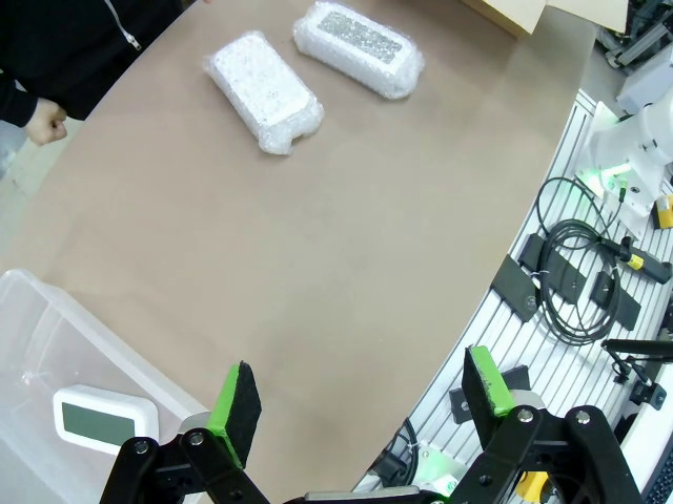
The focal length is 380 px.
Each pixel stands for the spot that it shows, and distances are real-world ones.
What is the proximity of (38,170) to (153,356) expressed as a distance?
4.753 ft

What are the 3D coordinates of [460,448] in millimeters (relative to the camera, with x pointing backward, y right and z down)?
(-578, 216, 334)

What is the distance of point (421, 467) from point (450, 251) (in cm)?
36.8

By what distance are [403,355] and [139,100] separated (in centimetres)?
49.5

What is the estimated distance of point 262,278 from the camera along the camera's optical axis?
44.4cm

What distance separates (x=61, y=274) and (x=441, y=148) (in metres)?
0.54

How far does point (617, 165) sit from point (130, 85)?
2.851ft

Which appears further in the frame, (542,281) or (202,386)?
(542,281)

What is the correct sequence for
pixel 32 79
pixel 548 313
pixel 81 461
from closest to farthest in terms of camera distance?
pixel 81 461 → pixel 32 79 → pixel 548 313

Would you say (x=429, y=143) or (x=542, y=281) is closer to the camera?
(x=429, y=143)

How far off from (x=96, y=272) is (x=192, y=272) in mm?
139

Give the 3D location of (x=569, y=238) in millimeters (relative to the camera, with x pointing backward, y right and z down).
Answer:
(-639, 451, -34)

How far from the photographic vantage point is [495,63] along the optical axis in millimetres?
507

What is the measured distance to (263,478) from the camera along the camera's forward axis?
0.42m

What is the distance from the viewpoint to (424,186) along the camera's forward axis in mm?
473

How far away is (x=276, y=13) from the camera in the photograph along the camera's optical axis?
0.49 metres

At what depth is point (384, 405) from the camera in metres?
0.44

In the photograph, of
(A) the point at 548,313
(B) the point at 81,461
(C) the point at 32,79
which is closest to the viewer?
(B) the point at 81,461

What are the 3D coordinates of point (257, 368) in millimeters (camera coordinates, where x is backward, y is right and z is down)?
(-432, -93, 132)

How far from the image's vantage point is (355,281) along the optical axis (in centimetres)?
45.3

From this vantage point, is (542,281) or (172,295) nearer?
(172,295)

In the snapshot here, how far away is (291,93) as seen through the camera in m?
0.42

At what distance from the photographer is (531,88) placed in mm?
507
